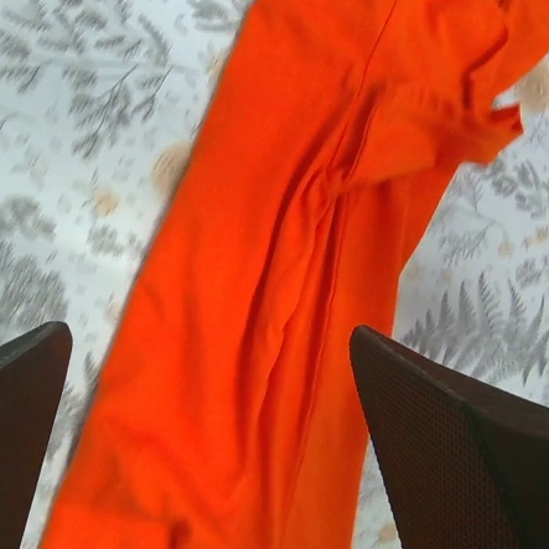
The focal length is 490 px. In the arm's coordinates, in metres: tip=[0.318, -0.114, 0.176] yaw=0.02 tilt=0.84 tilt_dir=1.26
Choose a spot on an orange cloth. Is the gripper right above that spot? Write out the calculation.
Orange cloth: at (218, 459)
Where the gripper would land: (122, 282)
Gap right in the image ~ 0.059 m
Gap up in the image ~ -0.116 m
Image right, in the arm's axes = (cos(yaw), sin(yaw)) = (cos(0.02), sin(0.02)) = (1.000, 0.020)
Image up, in the arm's axes = (-sin(yaw), cos(yaw)) = (-0.020, 1.000)
Move = gap right * image right + gap up * image up = 0.059 * (1.000, 0.020) + (-0.116) * (-0.020, 1.000) = (0.061, -0.115) m
New position = tip + move = (0.318, -0.114) + (0.061, -0.115) = (0.379, -0.229) m
Length of the move = sqrt(0.061**2 + (-0.115)**2) = 0.130 m
Lined up (within 0.02 m)? 0.130 >= 0.02, so no
